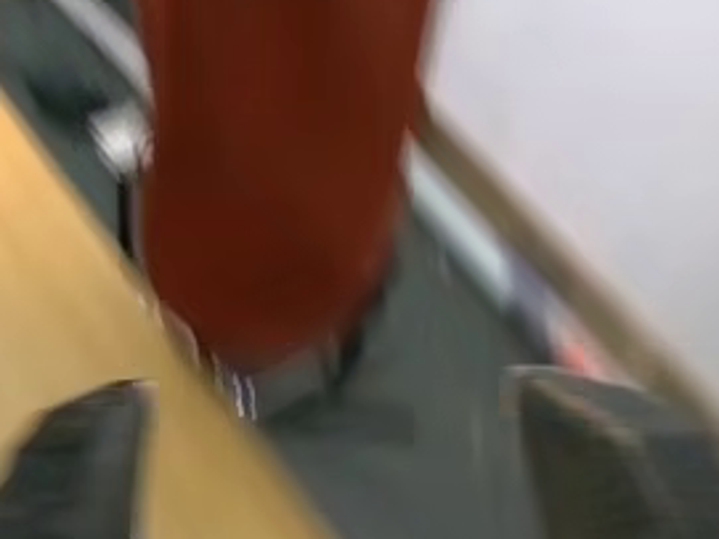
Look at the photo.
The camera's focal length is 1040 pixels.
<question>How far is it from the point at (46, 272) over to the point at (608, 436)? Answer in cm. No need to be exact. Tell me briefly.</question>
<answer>The distance from the point at (46, 272) to the point at (608, 436) is 30 cm.</answer>
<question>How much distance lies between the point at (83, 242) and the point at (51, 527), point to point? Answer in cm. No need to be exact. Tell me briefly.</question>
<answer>From the point at (83, 242) to the point at (51, 527) it is 30 cm.</answer>
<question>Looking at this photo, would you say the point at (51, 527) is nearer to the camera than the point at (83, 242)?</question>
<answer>yes</answer>
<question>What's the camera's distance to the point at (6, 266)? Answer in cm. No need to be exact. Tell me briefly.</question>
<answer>The estimated depth of the point at (6, 266) from the camera is 35 cm.</answer>
